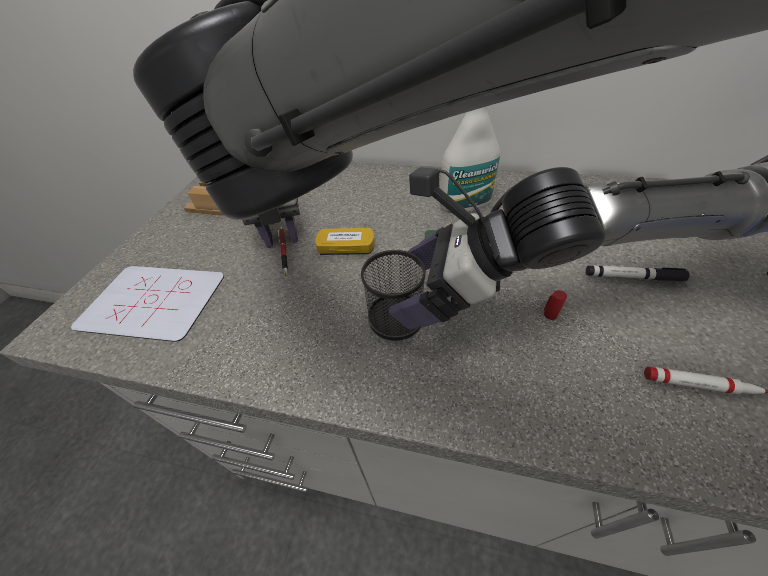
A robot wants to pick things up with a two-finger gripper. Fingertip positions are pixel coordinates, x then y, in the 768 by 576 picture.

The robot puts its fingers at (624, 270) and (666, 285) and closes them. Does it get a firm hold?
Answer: No

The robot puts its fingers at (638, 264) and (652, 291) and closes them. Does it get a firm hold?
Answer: Yes

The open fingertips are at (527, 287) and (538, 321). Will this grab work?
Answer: No

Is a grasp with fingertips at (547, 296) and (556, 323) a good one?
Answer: Yes

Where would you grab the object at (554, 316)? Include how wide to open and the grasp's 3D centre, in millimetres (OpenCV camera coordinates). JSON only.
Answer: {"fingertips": [[537, 303], [567, 315]], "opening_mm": 41, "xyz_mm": [236, 30, 472]}

